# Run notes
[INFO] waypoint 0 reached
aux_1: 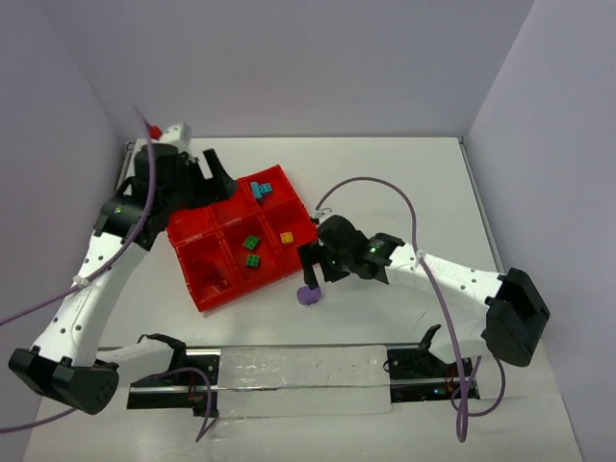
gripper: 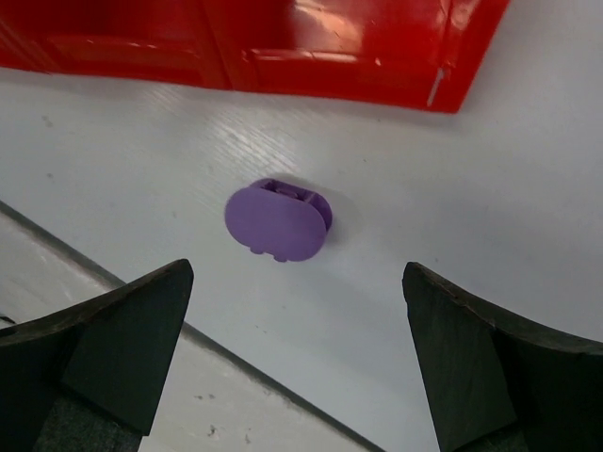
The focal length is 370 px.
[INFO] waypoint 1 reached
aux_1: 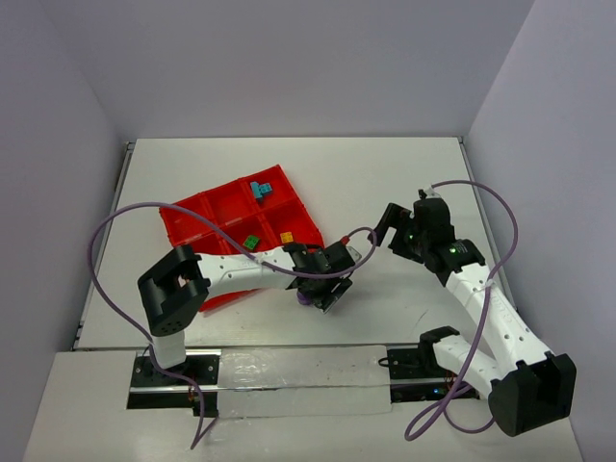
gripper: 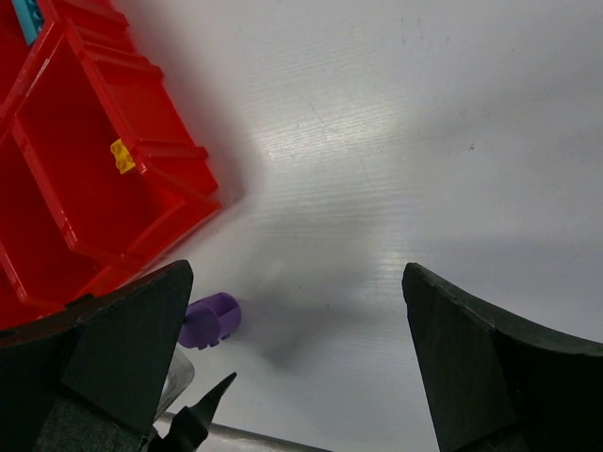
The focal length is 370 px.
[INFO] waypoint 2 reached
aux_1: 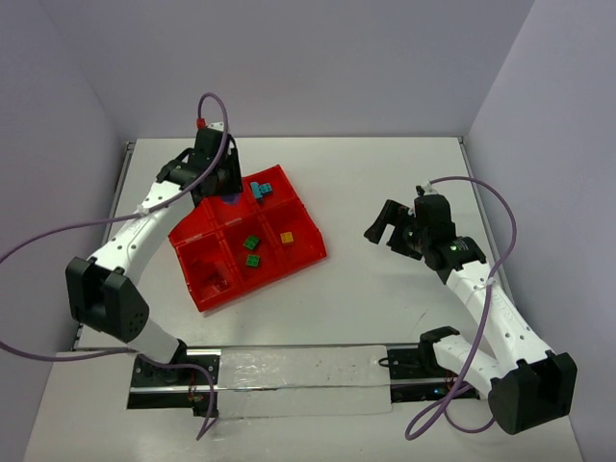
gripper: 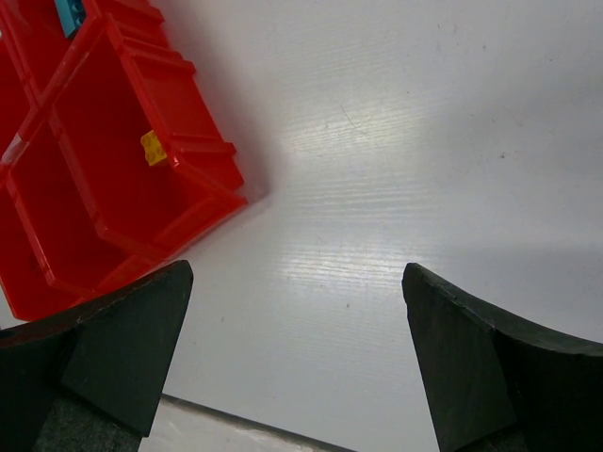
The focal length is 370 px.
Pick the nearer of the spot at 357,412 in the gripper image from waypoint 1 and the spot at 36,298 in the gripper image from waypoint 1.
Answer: The spot at 357,412 in the gripper image from waypoint 1
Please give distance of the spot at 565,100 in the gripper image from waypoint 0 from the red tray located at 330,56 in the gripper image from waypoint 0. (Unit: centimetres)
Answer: 13.4 centimetres
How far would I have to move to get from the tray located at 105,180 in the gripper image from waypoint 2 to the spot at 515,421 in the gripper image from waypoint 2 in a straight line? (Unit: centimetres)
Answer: 36.7 centimetres
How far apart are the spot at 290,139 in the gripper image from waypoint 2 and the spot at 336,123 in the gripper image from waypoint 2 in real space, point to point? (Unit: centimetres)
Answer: 4.4 centimetres
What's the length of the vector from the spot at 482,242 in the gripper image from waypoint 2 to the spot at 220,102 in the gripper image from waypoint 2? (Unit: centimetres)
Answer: 25.3 centimetres
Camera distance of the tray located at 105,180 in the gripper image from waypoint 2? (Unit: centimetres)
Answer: 34.3 centimetres
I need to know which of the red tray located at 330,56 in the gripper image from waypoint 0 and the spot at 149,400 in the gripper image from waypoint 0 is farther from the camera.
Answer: The red tray located at 330,56 in the gripper image from waypoint 0
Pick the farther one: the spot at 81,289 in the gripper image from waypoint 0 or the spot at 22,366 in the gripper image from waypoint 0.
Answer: The spot at 81,289 in the gripper image from waypoint 0
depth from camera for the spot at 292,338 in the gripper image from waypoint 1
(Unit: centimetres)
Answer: 32.6 centimetres
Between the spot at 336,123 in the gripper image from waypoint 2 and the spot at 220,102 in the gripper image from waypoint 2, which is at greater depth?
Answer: The spot at 220,102 in the gripper image from waypoint 2
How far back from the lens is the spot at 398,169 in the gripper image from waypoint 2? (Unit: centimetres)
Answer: 27.1 centimetres
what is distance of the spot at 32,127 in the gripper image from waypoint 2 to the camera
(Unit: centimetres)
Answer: 35.5 centimetres
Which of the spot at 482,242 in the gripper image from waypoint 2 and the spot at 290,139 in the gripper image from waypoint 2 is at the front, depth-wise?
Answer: The spot at 482,242 in the gripper image from waypoint 2
